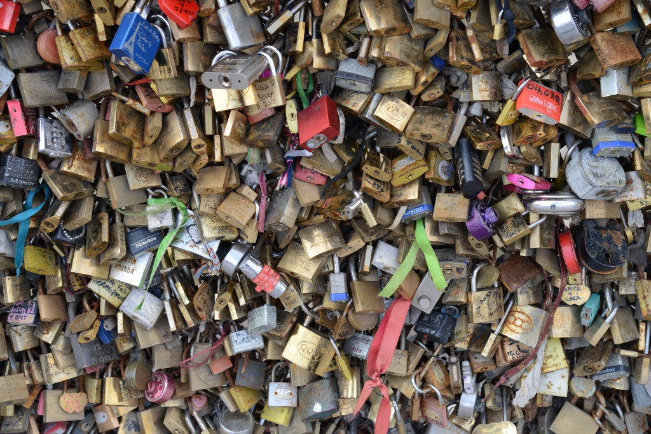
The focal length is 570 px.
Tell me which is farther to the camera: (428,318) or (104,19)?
(428,318)

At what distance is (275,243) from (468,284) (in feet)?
2.51

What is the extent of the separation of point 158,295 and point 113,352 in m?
0.32

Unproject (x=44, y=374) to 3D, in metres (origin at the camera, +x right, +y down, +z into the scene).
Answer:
(-1.14, 0.64, 2.30)

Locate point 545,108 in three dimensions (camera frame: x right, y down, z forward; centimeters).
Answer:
(70, -35, 183)

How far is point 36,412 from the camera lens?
2.40 meters

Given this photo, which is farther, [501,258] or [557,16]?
[501,258]

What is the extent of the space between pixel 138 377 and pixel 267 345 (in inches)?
21.1

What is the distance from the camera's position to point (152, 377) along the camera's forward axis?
93.0 inches

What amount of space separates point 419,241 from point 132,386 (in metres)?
1.29

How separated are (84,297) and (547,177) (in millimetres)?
1814

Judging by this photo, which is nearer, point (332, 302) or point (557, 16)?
point (557, 16)

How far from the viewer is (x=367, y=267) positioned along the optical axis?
2.14 meters

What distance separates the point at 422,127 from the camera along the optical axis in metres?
1.91

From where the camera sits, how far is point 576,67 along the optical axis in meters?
1.89

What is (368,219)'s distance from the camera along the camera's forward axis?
2.06 metres

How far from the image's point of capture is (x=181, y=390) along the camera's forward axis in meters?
2.36

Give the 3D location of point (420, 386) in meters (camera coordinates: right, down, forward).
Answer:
(0.38, 0.68, 2.29)

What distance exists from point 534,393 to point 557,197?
33.1 inches

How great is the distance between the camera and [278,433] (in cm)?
240

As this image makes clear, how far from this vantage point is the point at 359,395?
7.47ft
